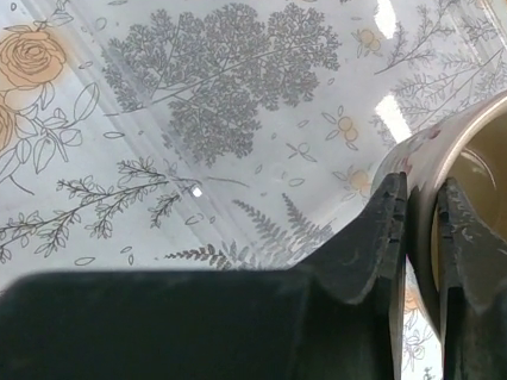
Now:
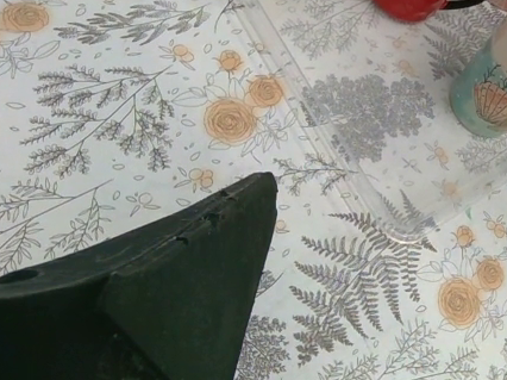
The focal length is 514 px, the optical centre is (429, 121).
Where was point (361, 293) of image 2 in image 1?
hidden
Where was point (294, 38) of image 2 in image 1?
out of view
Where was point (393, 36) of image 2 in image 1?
out of view
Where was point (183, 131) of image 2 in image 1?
out of view
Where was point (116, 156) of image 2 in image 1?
out of view
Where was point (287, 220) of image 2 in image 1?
hidden
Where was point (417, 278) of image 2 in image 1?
hidden
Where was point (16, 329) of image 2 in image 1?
on the gripper
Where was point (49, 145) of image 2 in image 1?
out of view
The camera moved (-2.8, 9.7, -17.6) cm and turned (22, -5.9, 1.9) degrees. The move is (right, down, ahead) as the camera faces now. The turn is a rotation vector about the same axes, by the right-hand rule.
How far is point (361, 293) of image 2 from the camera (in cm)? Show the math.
In image 1: hidden, so can't triangulate
Depth ≈ 39.2 cm
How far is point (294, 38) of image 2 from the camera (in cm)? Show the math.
In image 1: out of view, so can't triangulate
Depth ≈ 46.8 cm
